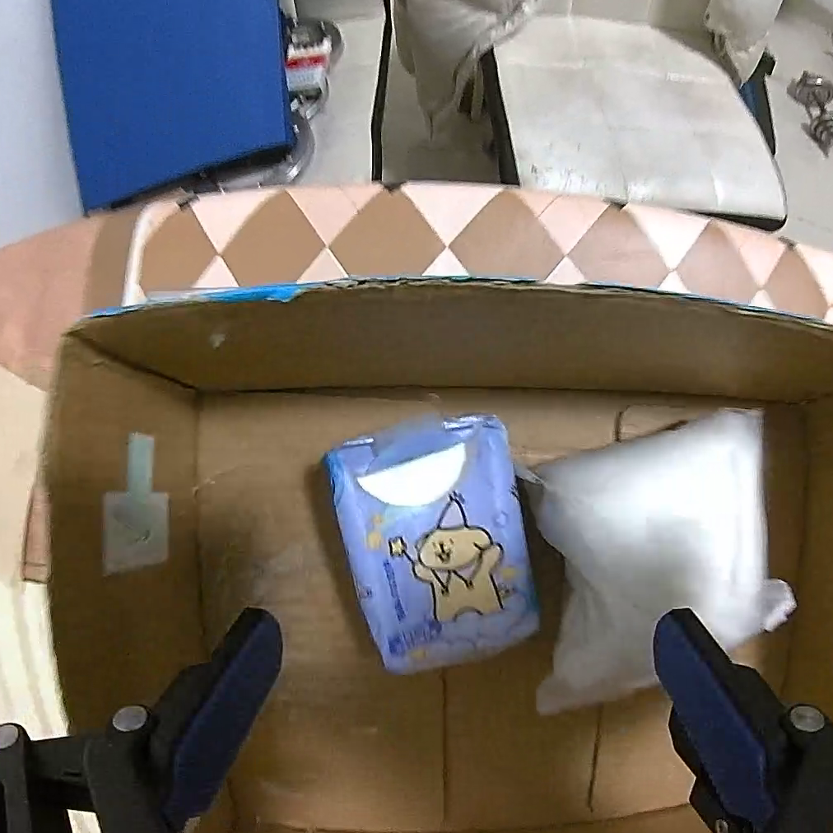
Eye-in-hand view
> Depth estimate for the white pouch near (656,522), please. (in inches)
Somewhere near 7.6in.
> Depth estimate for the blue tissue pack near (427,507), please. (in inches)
Somewhere near 8.0in.
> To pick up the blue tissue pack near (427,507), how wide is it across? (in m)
About 0.074m, judging by the image.
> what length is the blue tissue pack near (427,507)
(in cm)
10.4cm, roughly.
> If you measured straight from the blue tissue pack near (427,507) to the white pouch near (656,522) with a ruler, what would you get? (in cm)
Somewhere around 9.5cm.
